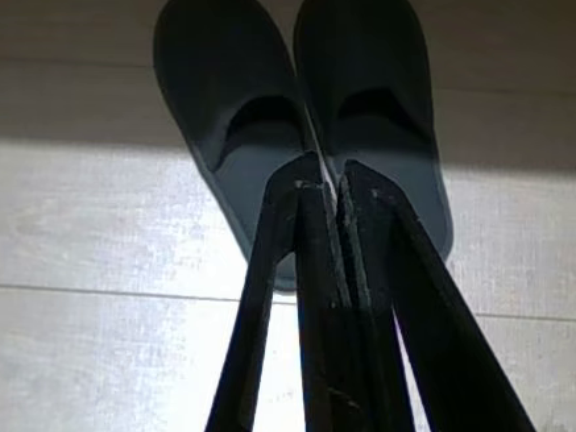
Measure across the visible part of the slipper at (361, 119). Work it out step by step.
Actual size ≈ 10.2 cm
Opposite edges: (314, 126), (433, 109)
Apparent size = √((433 - 314)² + (126 - 109)²) = 120 px
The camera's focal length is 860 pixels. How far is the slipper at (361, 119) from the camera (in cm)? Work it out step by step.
Depth = focal length × actual size / apparent size = 860 × 10.2 / 120 = 73.1 cm
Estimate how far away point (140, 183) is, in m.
0.696
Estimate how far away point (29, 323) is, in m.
0.660
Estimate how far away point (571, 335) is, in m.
0.672
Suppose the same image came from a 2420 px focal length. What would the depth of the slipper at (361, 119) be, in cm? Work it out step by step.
Depth = focal length × actual size / apparent size = 2420 × 10.2 / 120 = 205.7 cm
